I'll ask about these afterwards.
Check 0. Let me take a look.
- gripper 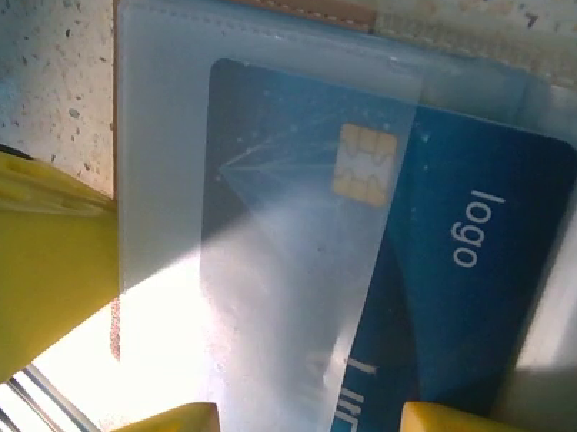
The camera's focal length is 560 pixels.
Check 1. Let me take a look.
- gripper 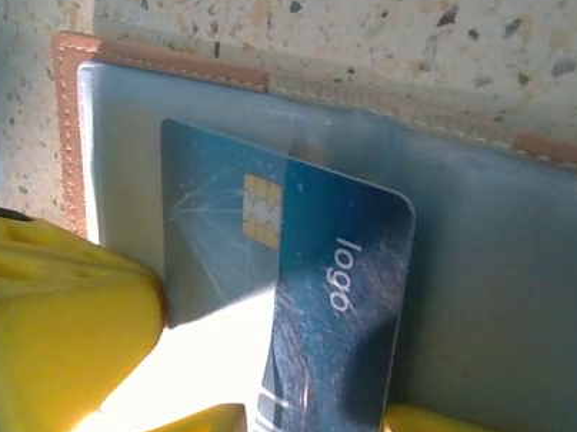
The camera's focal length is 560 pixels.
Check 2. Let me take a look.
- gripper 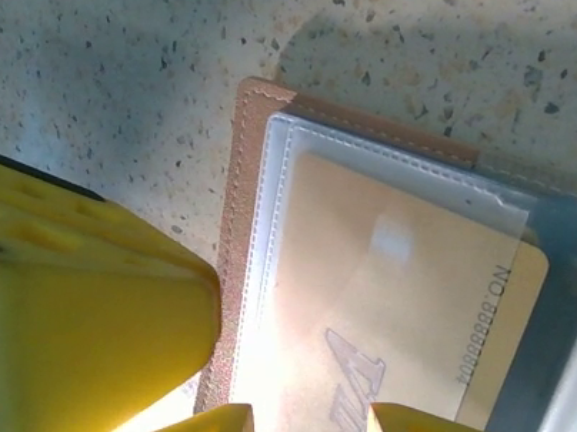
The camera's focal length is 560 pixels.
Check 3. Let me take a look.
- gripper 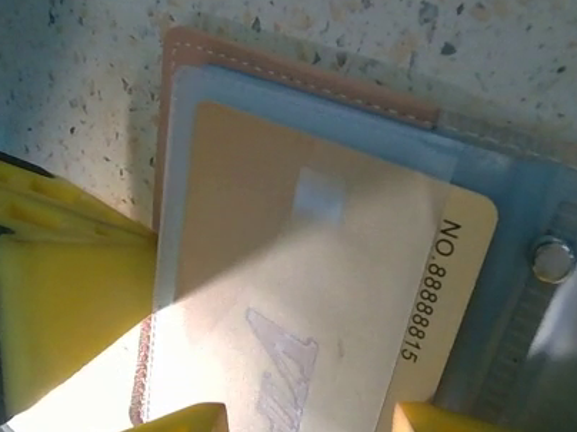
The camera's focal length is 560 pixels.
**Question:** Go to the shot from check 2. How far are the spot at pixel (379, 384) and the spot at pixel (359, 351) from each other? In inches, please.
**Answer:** 0.3

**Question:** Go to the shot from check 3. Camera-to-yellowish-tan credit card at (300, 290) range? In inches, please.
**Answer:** 3.9

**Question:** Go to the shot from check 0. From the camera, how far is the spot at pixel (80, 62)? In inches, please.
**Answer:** 5.5

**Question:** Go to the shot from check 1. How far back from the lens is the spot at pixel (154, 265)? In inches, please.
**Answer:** 4.6

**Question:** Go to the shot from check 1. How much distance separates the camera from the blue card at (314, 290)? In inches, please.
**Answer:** 3.4

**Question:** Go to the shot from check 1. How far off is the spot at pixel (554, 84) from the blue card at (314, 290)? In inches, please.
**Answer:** 1.7

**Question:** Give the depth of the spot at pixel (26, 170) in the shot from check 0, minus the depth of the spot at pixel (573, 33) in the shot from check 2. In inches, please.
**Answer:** 1.5

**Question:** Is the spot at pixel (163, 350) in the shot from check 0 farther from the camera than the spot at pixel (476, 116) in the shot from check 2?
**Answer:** yes

